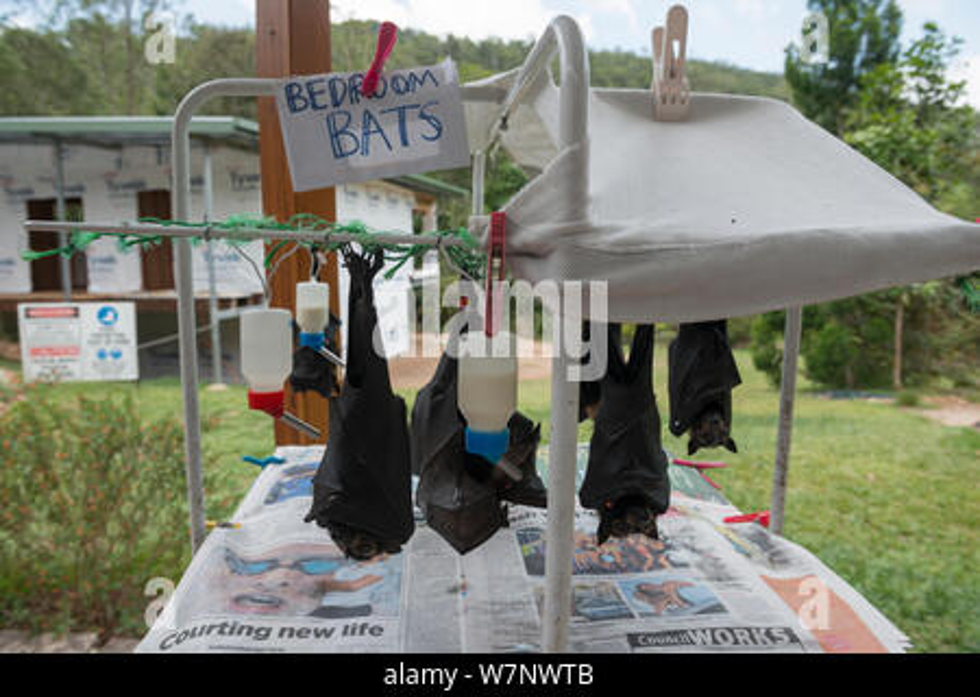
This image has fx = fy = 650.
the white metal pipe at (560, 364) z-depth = 0.42 m
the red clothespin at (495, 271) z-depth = 0.43 m
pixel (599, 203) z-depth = 0.42 m
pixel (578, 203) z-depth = 0.40 m
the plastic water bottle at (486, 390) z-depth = 0.44 m
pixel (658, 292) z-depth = 0.39 m
